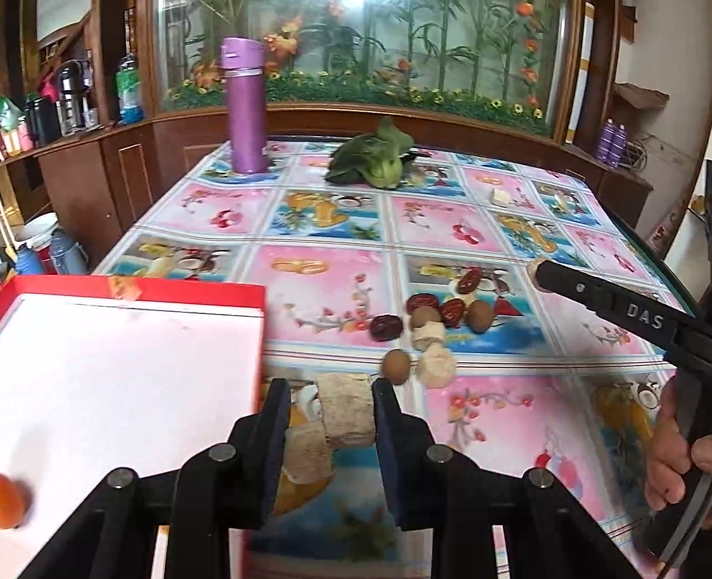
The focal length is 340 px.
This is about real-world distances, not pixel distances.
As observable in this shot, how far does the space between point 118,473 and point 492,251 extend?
0.39 m

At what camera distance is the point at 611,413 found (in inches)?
8.27

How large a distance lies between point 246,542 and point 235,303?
172 mm

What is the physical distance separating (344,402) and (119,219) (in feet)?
5.24

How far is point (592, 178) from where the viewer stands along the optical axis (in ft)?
4.10

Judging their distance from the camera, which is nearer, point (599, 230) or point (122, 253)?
point (122, 253)

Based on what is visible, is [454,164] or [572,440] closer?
[572,440]

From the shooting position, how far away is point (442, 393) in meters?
0.22

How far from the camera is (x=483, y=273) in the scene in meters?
0.34

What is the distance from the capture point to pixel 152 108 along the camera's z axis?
3.636ft

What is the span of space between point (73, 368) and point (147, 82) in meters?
1.41

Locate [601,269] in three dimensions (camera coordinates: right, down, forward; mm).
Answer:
(346, -32, 388)

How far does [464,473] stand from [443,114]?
1.45 meters

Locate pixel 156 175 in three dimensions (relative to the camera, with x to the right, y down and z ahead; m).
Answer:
(-0.877, -0.521, 1.280)

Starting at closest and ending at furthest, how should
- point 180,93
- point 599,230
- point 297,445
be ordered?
point 297,445, point 599,230, point 180,93

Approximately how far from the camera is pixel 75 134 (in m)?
1.02

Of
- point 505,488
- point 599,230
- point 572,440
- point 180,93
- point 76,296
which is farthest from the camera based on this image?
point 180,93

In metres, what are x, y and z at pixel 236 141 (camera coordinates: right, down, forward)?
(-0.185, -0.236, 0.483)

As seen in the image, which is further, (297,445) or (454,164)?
(454,164)

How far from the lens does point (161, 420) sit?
6.76 inches

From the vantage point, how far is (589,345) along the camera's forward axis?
27.1 cm

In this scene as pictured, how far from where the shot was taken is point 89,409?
0.16 metres

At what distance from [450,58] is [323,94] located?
56.4cm
